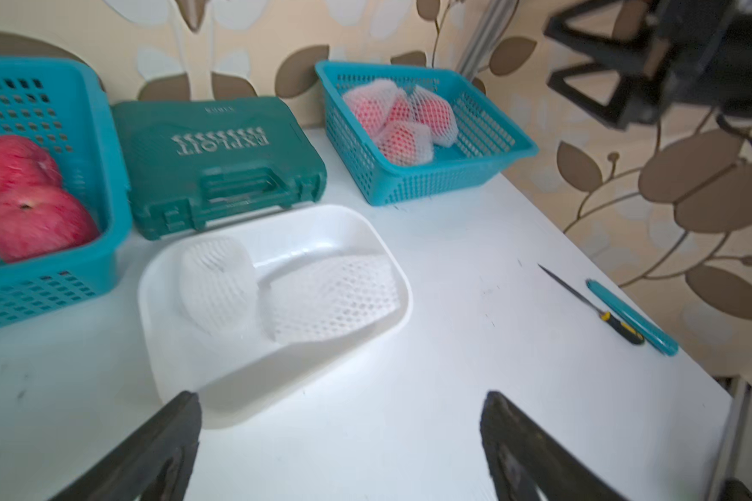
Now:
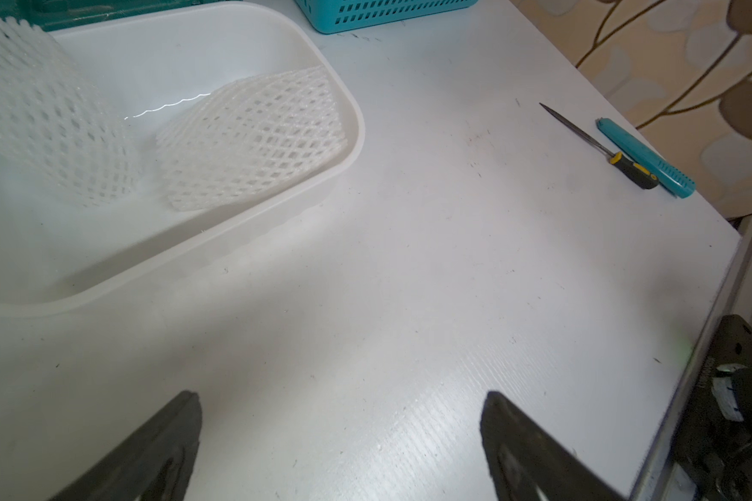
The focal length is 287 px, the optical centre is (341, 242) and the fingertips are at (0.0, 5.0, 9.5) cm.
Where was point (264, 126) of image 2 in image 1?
[346, 292]
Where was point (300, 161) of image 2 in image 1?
[366, 315]
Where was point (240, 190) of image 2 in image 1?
[323, 332]
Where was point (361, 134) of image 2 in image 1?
[410, 302]
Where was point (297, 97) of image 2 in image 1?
[368, 275]
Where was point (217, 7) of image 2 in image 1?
[318, 207]
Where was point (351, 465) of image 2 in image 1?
out of view
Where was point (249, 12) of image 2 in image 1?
[338, 211]
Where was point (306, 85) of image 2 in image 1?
[375, 268]
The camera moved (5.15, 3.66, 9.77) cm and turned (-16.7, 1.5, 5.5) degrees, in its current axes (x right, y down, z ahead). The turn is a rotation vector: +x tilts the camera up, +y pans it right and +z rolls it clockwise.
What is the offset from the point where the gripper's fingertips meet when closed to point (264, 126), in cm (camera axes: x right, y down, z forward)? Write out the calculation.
Match in image 1: (346, 292)
Lens distortion: small, but non-square pixels can throw off triangulation
Estimated depth ≈ 19.6 cm
Right of the camera ≈ -5.3 cm
Down from the camera ≈ -7.5 cm
From the fingertips = (right, down, depth) − fingertips = (-5.3, -7.5, 19.6) − (0.0, 5.0, 9.5) = (-5.3, -12.5, 10.1) cm
Would closing now pinch that exact spot? no
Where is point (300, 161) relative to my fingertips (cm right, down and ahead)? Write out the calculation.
Match in image 1: (366, 315)
Lens distortion: small, but non-square pixels can throw off triangulation
Estimated depth ≈ 20.8 cm
Right of the camera ≈ -3.0 cm
Down from the camera ≈ -5.5 cm
From the fingertips = (right, down, depth) − fingertips = (-3.0, -5.5, 20.8) − (0.0, 5.0, 9.5) = (-3.0, -10.5, 11.3) cm
Would closing now pinch that exact spot? no
